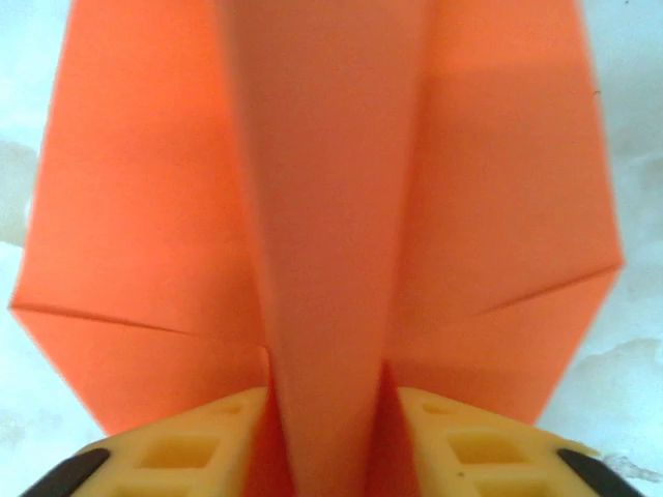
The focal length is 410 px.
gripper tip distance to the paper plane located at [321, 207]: 5 centimetres.
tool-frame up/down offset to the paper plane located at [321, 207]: Up: 5 centimetres.
